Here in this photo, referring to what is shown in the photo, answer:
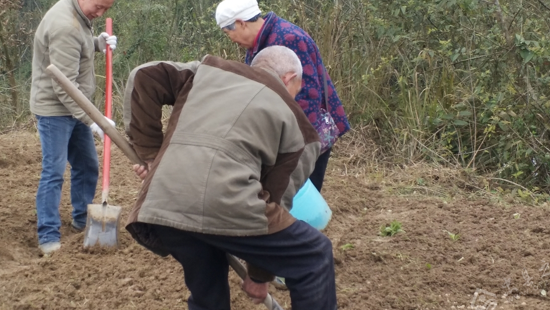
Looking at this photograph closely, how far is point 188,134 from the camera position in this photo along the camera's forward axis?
209cm

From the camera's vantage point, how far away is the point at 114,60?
11.4 meters

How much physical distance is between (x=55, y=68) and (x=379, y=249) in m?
2.40

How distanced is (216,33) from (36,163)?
379cm

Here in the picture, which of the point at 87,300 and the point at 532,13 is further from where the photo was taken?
the point at 532,13

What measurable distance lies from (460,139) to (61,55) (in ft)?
13.2

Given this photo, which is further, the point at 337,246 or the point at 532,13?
the point at 532,13

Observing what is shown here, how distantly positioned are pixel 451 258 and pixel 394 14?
10.9ft

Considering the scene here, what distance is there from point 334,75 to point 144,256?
3.55 metres

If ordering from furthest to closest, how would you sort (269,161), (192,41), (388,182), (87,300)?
1. (192,41)
2. (388,182)
3. (87,300)
4. (269,161)

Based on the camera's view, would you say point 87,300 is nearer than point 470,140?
Yes

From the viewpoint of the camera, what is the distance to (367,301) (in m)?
3.40

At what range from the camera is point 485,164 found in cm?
598

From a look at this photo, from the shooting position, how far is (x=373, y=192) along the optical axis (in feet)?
17.7

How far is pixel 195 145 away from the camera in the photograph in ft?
6.74

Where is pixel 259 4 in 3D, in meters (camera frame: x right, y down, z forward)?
(-0.19, -1.86, 7.44)

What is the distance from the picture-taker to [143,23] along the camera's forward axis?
11381mm

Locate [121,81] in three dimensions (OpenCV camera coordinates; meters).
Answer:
(-2.22, -1.06, 8.68)

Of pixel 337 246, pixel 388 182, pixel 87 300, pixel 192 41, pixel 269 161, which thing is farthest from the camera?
pixel 192 41

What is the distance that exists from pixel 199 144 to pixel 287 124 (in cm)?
32

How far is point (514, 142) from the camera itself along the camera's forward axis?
562 centimetres

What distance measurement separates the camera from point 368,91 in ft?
21.8

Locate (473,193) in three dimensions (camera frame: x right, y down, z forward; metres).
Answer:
(1.73, 0.33, 5.29)
